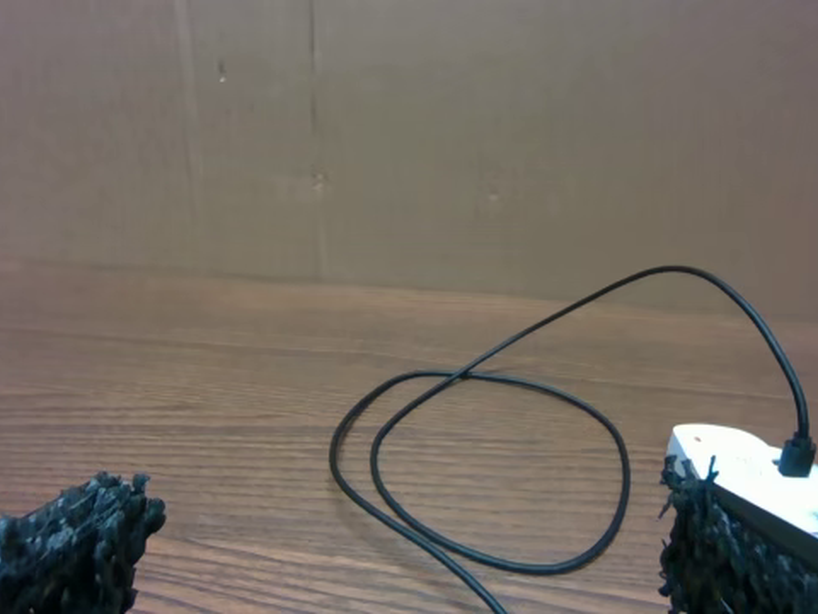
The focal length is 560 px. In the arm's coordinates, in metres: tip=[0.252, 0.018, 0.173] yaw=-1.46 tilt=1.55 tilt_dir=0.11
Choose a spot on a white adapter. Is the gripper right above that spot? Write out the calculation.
White adapter: pixel (801, 500)
Going straight down, the gripper lands: below the picture
Offset right in the picture ~ 0.199 m
Offset up in the picture ~ 0.135 m
Picture right, in the arm's axes = (cos(yaw), sin(yaw)) = (cos(-1.46), sin(-1.46)) = (0.111, -0.994)
Picture up, in the arm's axes = (-sin(yaw), cos(yaw)) = (0.994, 0.111)
Move = offset right * picture right + offset up * picture up = 0.199 * (0.111, -0.994) + 0.135 * (0.994, 0.111) = (0.156, -0.183) m
Goal = tip + move = (0.252, 0.018) + (0.156, -0.183) = (0.408, -0.165) m
Length of the move = sqrt(0.156**2 + (-0.183)**2) = 0.240 m
Lined up (within 0.02 m)? 0.240 >= 0.02, so no
